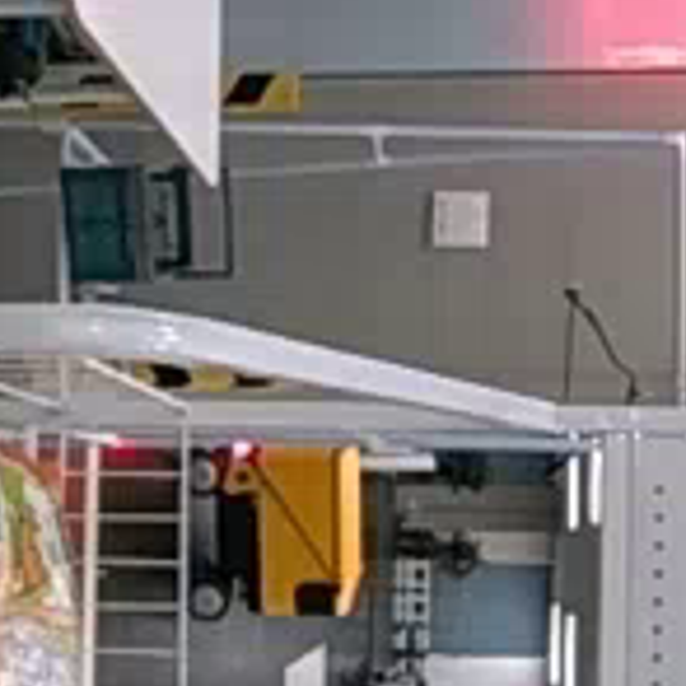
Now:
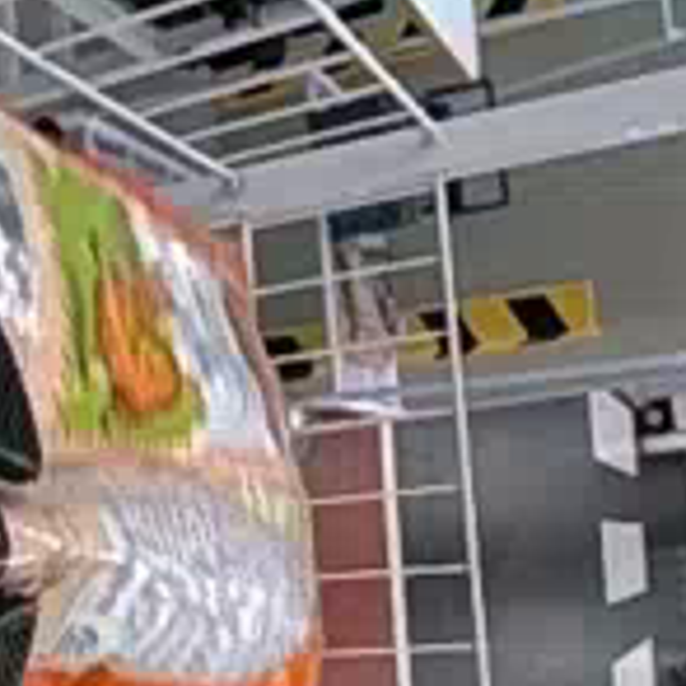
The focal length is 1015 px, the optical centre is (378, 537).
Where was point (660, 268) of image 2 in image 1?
[355, 342]
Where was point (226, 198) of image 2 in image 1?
[54, 414]
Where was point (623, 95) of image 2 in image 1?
[291, 409]
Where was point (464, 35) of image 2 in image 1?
[209, 152]
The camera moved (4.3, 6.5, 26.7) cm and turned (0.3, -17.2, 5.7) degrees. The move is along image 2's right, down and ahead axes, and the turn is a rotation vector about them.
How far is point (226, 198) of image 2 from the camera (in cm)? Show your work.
Same point in image 1: (54, 414)
Lens distortion: small
Corrected for the turn = (54, 414) rotated by (-0.3, 17.2, -5.7) degrees = (359, 442)
Parallax in y = 442 - 198 = 244 px
Pixels from centre = 442 - 537 = -95 px
Depth = (focal length * move down - pixels from centre * move ahead) / parallax = (1015 * 6.5 - (-95) * 26.7) / 244 = (6597.5 - (-2536.5)) / 244 = 9134 / 244 = 37.4 cm
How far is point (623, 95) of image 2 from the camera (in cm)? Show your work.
Same point in image 1: (291, 409)
Lens distortion: small
Corrected for the turn = (291, 409) rotated by (-0.3, 17.2, -5.7) degrees = (586, 406)
Parallax in y = 406 - 95 = 311 px
Pixels from centre = 406 - 537 = -131 px
Depth = (focal length * move down - pixels from centre * move ahead) / parallax = (1015 * 6.5 - (-131) * 26.7) / 311 = (6597.5 - (-3497.7)) / 311 = 10095.2 / 311 = 32.5 cm
